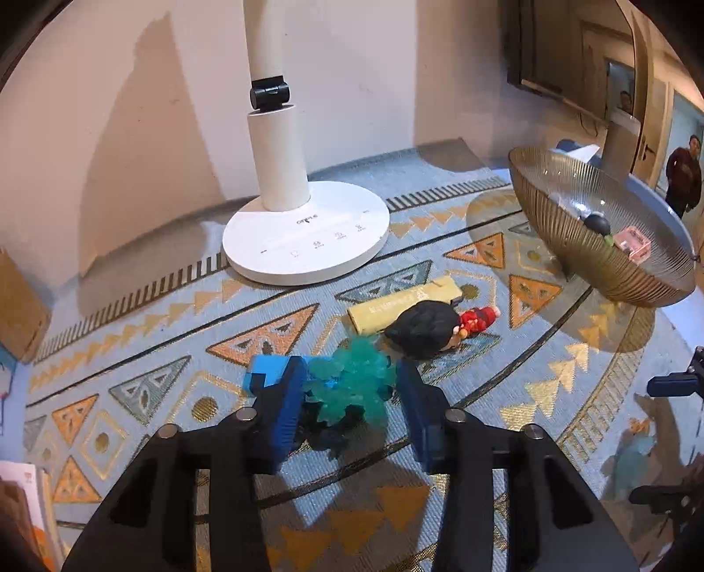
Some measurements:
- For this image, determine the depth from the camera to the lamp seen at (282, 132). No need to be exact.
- 8 in
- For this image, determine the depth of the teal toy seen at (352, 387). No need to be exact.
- 5 in
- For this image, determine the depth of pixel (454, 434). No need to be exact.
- 3 in
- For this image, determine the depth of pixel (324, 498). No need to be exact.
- 4 in
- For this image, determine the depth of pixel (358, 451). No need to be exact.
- 5 in
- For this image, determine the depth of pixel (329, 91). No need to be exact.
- 10 in
